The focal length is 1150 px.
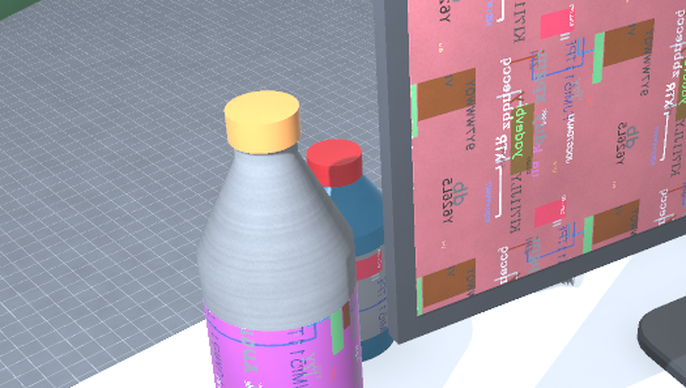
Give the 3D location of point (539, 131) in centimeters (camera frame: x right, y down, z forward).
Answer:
(7.6, -2.4, 44.3)

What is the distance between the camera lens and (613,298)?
0.697 metres

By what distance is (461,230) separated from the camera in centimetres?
44.8

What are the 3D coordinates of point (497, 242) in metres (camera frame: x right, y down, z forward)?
(0.062, 0.019, 0.459)

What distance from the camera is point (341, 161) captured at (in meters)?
0.614

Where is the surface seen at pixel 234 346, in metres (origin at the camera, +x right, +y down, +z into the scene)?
(-0.046, 0.064, 0.494)

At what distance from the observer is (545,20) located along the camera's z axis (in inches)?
16.51

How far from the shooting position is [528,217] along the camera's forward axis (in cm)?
46.1

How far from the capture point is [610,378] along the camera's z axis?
636 millimetres

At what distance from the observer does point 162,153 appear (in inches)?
89.26

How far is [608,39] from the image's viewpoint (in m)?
0.438

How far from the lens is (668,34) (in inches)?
17.78
